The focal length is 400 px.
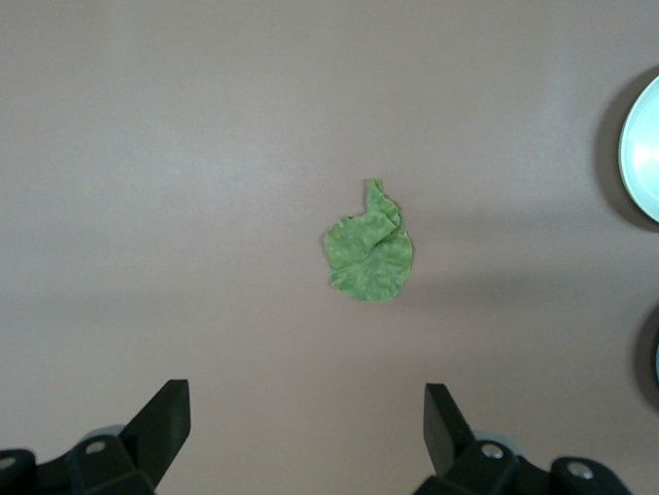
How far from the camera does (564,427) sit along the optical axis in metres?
0.525

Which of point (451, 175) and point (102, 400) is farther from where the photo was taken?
point (102, 400)

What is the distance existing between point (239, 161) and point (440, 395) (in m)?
0.420

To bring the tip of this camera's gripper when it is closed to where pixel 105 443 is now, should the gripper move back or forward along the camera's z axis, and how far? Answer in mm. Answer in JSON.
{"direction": "back", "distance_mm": 57}

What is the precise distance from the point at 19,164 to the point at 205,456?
1.496 feet

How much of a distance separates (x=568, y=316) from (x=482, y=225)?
0.163 metres

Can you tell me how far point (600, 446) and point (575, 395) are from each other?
8.1 centimetres

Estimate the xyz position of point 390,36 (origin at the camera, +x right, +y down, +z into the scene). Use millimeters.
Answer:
(68, -253, 466)

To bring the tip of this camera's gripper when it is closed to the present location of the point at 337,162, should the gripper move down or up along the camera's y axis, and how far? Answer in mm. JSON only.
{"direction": "up", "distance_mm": 172}

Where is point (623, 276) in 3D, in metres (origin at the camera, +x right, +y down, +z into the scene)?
(0.363, 0.031, 0.494)

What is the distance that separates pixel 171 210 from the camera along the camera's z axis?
1.657 feet

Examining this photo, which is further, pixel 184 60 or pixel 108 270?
pixel 108 270

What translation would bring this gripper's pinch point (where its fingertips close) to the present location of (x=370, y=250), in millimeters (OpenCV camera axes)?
(56, -65, 327)

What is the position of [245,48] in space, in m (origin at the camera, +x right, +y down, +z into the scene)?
(-0.104, -0.243, 0.475)

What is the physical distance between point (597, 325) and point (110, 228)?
63.6 centimetres

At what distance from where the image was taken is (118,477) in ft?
0.293

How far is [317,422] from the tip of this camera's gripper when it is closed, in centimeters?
40.9

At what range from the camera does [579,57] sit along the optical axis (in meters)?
0.460

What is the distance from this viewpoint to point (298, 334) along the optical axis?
20.53 inches

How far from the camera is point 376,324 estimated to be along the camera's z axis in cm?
51.6

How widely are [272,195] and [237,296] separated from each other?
0.138 meters

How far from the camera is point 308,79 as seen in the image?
18.76 inches

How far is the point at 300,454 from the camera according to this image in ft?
1.789

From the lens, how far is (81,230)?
0.513m

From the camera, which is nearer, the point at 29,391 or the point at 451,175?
the point at 451,175
